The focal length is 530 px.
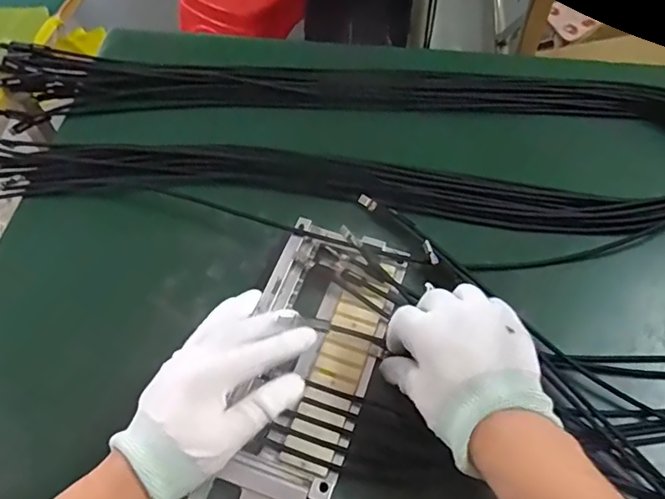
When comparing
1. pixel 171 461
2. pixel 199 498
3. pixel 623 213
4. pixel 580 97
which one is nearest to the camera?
pixel 171 461

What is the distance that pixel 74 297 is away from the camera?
0.445 m

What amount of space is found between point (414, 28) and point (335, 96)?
0.438 metres

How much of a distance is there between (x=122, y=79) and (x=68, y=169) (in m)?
0.123

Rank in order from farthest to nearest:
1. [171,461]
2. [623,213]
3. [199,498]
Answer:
[623,213], [199,498], [171,461]

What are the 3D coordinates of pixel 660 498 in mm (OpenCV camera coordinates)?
(214, 163, 343)

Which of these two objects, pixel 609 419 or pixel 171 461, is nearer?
pixel 171 461

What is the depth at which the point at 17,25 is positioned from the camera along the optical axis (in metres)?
0.589

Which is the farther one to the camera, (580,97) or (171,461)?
(580,97)

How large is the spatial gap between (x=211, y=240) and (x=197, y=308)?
0.068m

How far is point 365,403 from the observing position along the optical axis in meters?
0.381

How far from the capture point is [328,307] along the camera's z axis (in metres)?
0.420

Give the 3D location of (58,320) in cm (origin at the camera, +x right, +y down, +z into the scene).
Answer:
(-22.2, 5.8, 43.3)

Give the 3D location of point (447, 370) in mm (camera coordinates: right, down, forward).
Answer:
(69, 73, 316)

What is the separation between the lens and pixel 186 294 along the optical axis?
17.31 inches

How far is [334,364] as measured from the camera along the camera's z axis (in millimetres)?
394

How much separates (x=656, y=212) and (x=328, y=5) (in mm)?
718

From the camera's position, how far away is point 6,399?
1.300 ft

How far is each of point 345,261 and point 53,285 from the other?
0.246m

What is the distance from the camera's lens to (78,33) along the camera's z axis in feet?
2.141

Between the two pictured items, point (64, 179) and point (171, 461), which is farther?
point (64, 179)

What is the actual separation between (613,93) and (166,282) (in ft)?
1.527

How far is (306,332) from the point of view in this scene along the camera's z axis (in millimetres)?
374
